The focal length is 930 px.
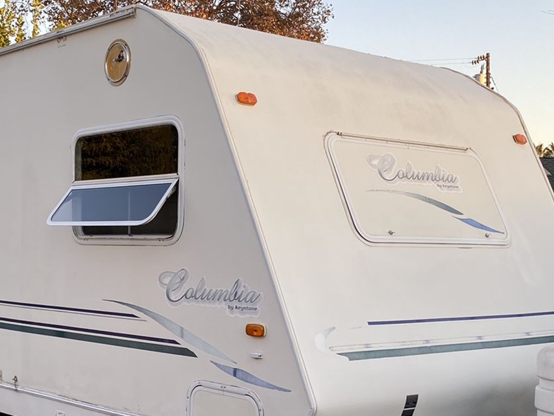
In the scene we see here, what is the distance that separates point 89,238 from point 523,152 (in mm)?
2647

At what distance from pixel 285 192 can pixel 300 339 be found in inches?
29.1

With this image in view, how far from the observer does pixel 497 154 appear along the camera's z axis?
560 cm

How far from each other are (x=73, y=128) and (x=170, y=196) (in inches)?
41.0

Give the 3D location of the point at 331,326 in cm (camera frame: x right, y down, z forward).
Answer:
(24, 54, 418)

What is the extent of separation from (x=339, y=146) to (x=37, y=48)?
2.13 meters

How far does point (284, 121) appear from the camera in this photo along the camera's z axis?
460 cm

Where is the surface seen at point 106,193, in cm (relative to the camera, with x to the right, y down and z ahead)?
(-93, -8, 504)

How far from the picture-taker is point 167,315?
462cm

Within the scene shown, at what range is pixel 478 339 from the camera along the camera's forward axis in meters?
4.71

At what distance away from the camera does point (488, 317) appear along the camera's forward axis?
485 centimetres

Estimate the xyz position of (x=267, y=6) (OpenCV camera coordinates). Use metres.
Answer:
(-0.28, -5.22, 24.80)

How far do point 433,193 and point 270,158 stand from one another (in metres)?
1.05

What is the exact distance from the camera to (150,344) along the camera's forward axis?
4.71 meters

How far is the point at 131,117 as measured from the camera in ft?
16.2

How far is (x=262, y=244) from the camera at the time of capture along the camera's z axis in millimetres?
4147

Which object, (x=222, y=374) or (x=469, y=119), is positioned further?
(x=469, y=119)

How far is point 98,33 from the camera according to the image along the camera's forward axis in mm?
5241

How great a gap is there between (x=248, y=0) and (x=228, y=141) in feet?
68.7
